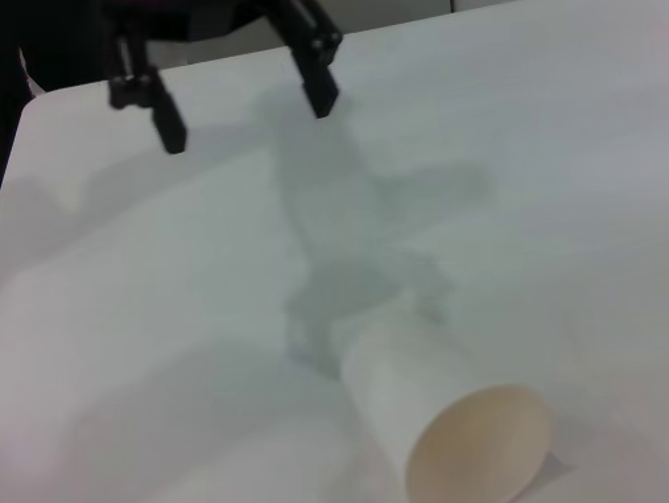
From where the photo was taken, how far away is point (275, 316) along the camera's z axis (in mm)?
483

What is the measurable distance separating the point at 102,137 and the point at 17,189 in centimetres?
8.5

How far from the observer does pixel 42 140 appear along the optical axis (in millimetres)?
694

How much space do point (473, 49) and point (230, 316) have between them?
0.385 metres

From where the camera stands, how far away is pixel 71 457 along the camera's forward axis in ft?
1.364

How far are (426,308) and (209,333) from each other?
0.429 ft

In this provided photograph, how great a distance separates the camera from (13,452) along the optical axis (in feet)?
1.389

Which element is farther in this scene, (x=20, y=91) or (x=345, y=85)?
(x=20, y=91)

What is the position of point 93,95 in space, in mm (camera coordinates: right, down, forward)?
(-220, -142, 749)

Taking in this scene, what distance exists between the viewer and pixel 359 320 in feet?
1.550

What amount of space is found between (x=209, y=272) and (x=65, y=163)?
0.680ft

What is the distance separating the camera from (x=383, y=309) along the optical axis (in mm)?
477

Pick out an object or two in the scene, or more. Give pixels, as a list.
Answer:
- cup (453,427)

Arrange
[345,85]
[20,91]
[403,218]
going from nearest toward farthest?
1. [403,218]
2. [345,85]
3. [20,91]

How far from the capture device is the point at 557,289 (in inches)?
18.67

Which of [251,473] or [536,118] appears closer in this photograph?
[251,473]

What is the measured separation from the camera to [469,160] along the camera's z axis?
59.4 cm

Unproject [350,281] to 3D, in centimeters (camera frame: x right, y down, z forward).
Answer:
(1.0, 1.9, 50.0)
